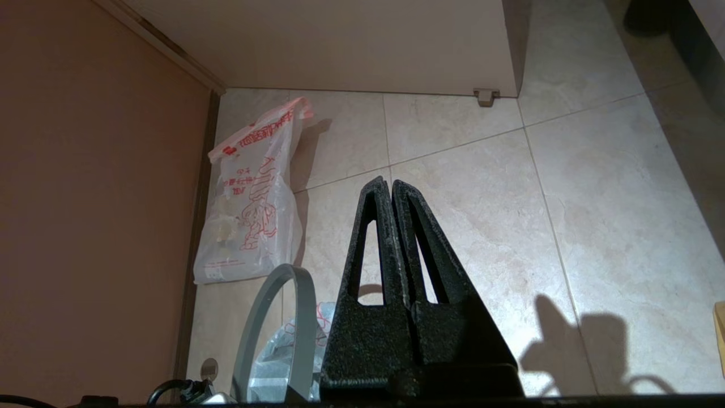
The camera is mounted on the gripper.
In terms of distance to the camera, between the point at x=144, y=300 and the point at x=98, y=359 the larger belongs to the point at x=144, y=300.
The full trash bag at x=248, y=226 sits 92 centimetres from the camera.
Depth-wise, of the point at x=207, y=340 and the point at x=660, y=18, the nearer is the point at x=660, y=18.
